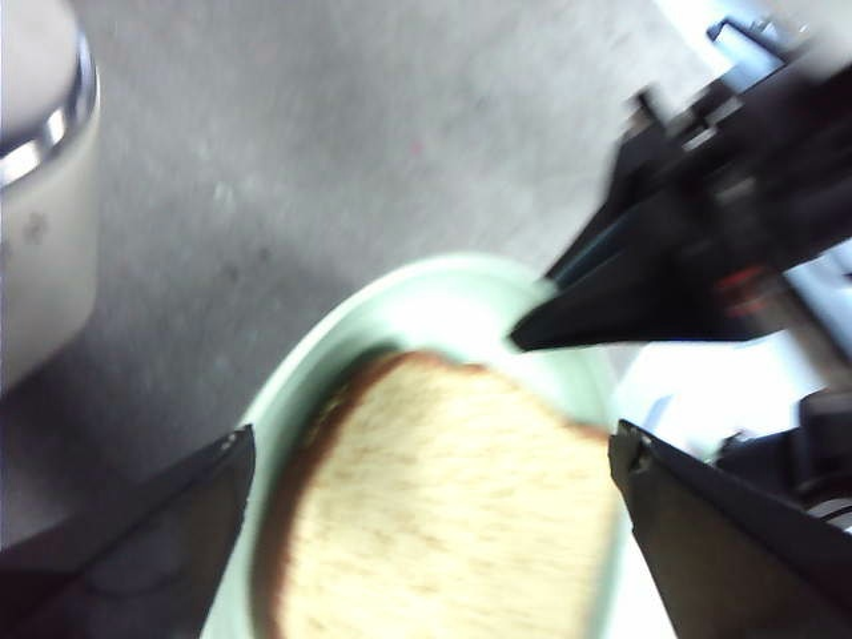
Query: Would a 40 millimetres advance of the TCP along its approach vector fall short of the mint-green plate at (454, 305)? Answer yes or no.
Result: yes
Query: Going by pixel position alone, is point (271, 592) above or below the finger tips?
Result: below
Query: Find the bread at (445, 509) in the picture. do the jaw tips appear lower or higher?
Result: higher
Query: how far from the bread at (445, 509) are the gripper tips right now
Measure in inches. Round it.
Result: approximately 2 inches
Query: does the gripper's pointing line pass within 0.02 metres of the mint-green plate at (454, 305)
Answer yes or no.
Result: yes
